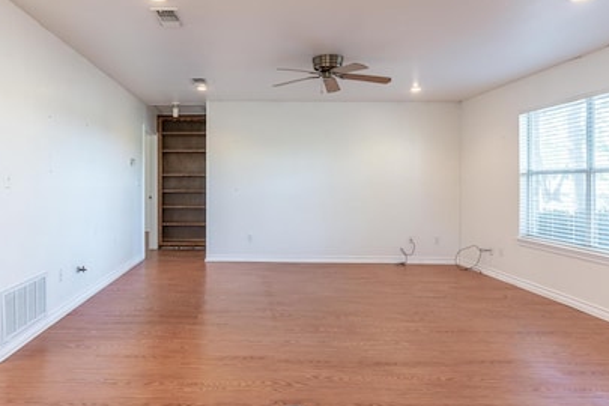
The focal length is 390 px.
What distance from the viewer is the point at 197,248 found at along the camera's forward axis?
24.1 feet

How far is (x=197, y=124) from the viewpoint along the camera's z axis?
7.40 meters

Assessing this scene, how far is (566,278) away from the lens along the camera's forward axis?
4734mm

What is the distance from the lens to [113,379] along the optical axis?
2.40m

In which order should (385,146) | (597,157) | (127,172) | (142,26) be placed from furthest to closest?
(385,146) > (127,172) > (597,157) > (142,26)

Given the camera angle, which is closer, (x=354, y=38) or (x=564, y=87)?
(x=354, y=38)

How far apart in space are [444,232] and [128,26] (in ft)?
18.2

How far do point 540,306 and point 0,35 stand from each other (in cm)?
550

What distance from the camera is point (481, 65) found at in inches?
179

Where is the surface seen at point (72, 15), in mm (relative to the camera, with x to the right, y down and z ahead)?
(-1768, -1430, 2646)

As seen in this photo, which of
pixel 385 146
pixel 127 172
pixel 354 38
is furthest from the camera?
pixel 385 146

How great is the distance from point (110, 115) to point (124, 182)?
1.07m

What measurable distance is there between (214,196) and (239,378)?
391 centimetres

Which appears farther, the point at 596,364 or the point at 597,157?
the point at 597,157

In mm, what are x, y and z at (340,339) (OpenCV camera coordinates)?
(255, 1105, 3353)

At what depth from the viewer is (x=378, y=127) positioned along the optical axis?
6446 mm

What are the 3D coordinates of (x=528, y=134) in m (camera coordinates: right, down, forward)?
(2.68, -0.87, 5.30)

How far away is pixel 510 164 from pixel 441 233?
1583 mm

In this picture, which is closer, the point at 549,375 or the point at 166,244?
the point at 549,375

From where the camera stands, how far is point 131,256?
561 centimetres

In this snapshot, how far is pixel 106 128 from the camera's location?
441cm

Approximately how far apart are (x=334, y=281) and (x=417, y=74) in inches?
108

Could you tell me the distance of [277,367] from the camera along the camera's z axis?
2.76 m
